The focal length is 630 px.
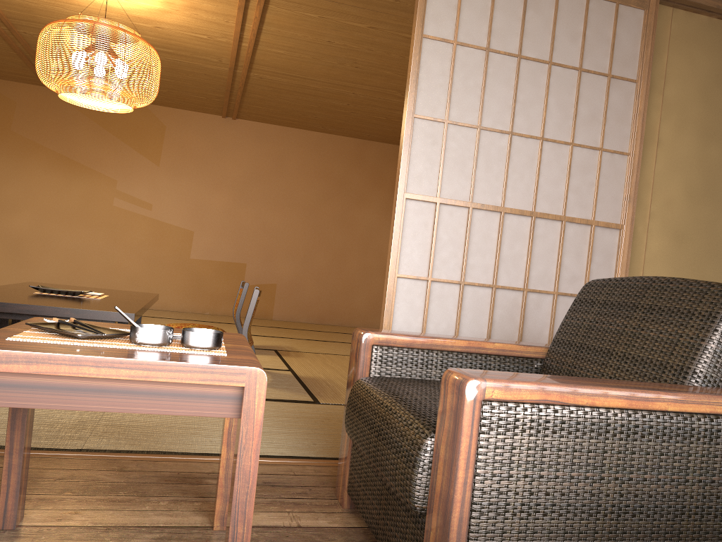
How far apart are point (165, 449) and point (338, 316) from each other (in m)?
6.12

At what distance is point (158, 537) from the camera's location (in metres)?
1.52

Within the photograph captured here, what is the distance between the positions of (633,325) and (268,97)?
19.0 feet

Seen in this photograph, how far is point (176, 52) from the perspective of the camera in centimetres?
560

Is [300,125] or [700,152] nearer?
[700,152]

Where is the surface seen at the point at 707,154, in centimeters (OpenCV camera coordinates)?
(148, -55, 267)

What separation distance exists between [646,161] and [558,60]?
1.50 meters

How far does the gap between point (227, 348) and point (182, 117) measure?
23.1ft

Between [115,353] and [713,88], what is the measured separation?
8.72 feet

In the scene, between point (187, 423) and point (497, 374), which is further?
point (187, 423)

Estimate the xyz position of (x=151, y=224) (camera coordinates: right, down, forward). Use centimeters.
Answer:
(-258, -73, 770)

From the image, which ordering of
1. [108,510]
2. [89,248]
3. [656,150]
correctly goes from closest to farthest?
[108,510]
[656,150]
[89,248]

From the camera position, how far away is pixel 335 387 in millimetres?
3808

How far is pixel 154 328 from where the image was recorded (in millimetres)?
1314

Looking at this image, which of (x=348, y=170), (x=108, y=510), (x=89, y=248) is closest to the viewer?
(x=108, y=510)

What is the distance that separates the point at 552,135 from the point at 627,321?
7.54 ft

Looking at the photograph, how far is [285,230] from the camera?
320 inches

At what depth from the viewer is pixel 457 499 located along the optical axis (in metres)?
1.11

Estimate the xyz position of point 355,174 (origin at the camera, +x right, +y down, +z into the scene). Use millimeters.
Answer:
(-80, -1446, 8313)

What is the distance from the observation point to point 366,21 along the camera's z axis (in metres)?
4.47

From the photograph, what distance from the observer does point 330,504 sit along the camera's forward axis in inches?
73.3

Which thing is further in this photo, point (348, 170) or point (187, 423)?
point (348, 170)

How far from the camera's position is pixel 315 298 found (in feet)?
27.0
